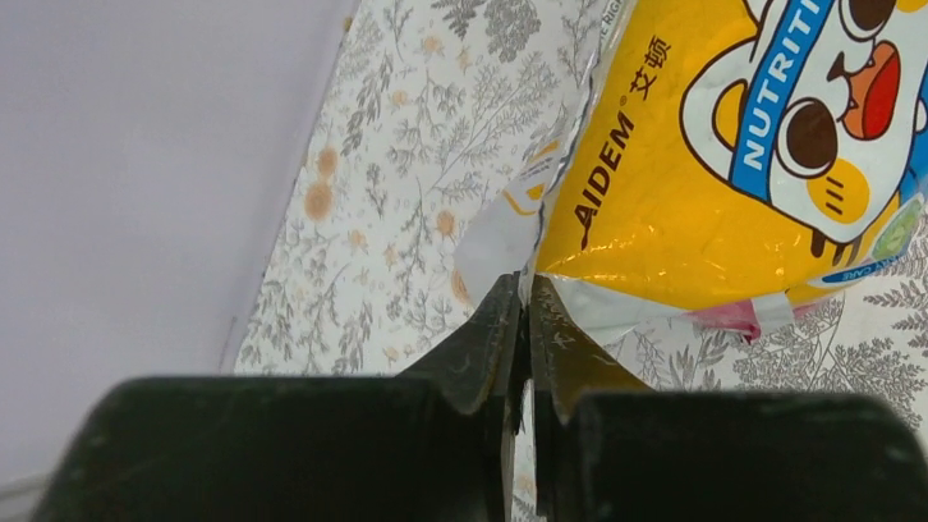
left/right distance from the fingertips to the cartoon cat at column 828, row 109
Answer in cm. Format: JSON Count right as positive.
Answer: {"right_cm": 9.2}
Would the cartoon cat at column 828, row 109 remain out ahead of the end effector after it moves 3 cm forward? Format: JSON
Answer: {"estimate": true}
